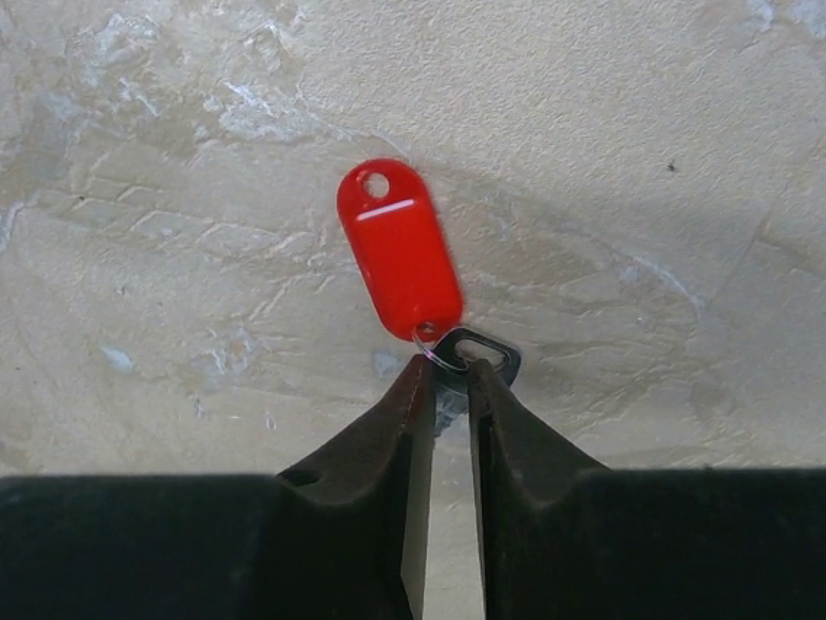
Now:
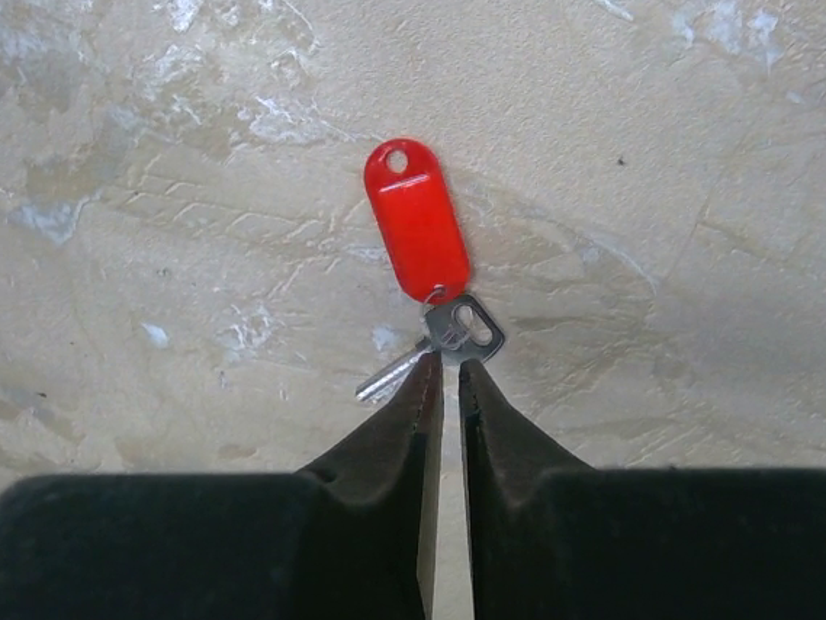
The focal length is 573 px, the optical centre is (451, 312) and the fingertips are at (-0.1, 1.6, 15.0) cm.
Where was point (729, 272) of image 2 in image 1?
[786, 293]
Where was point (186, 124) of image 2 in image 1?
[139, 115]
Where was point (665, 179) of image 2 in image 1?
[722, 188]
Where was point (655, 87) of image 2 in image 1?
[720, 79]
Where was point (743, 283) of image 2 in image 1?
[801, 306]
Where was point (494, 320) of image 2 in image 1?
[511, 346]
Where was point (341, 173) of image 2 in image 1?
[334, 177]
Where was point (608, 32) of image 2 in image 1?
[668, 9]
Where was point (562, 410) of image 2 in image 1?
[586, 438]
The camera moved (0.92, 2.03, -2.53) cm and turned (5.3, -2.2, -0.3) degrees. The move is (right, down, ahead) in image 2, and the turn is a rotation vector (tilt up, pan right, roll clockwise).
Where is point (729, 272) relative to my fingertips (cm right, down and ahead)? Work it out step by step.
Same point in image 1: (786, 293)
Lens distortion: small
Without the rotation = (786, 293) rotated by (-5.3, 2.2, 0.3) degrees = (817, 348)
Disparity in x = 817 - 729 = 88 px
Pixels from centre = 817 - 451 = 366 px
Depth = (focal length * move right - pixels from centre * move ahead) / disparity = (573 * 0.92 - 366 * (-2.53)) / 88 = (527.16 - (-925.98)) / 88 = 1453.14 / 88 = 16.5 cm
Right of the camera = (x - centre x) * depth / focal length = (729 - 451) * 16.5 / 573 = 8.0 cm
Down from the camera = (y - centre y) * depth / focal length = (272 - 312) * 16.5 / 573 = -1.2 cm
Offset = (right, down, depth) - fingertips = (8.0, -1.2, 16.5) - (-0.1, 1.6, 15.0) = (8.1, -2.8, 1.5) cm
Is that point where the fingertips would close? no
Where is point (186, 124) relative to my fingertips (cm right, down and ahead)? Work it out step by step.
Same point in image 1: (139, 115)
Lens distortion: small
Without the rotation = (139, 115) rotated by (-5.3, 2.2, 0.3) degrees = (176, 174)
Disparity in y = 174 - 124 = 50 px
Pixels from centre = 174 - 312 = -138 px
Depth = (focal length * move down - pixels from centre * move ahead) / disparity = (573 * 2.03 - (-138) * (-2.53)) / 50 = (1163.19 - 349.14) / 50 = 814.05 / 50 = 16.3 cm
Right of the camera = (x - centre x) * depth / focal length = (186 - 451) * 16.3 / 573 = -7.5 cm
Down from the camera = (y - centre y) * depth / focal length = (124 - 312) * 16.3 / 573 = -5.3 cm
Offset = (right, down, depth) - fingertips = (-7.5, -5.3, 16.3) - (-0.1, 1.6, 15.0) = (-7.4, -6.9, 1.3) cm
Is that point where the fingertips would close? no
